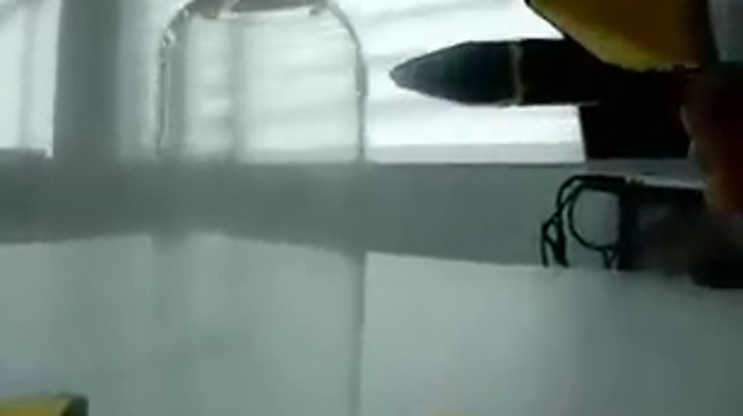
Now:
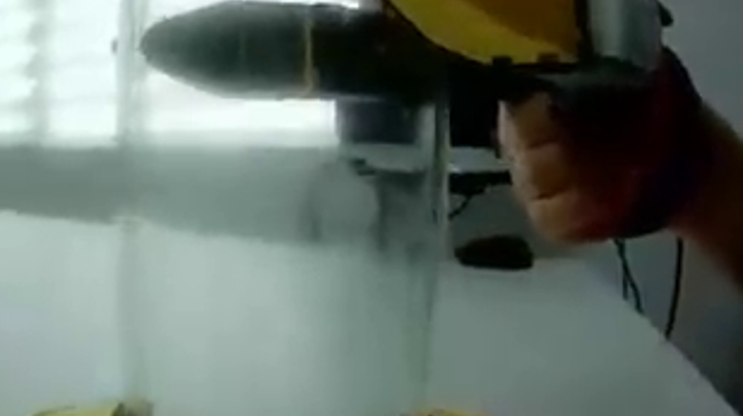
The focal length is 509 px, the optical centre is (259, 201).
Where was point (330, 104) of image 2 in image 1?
moved
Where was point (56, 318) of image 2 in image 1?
[364, 367]
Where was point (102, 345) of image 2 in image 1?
[439, 399]
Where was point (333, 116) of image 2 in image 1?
moved
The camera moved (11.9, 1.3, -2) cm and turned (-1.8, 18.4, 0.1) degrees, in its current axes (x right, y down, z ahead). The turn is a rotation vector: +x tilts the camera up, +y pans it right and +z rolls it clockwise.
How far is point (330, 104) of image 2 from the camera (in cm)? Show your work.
In image 1: it moved, so can't triangulate
Depth by eye ≈ 7.8 cm
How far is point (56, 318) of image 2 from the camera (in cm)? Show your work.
In image 1: (364, 367)
Lens distortion: too large to triangulate
Depth by eye ≈ 35.8 cm
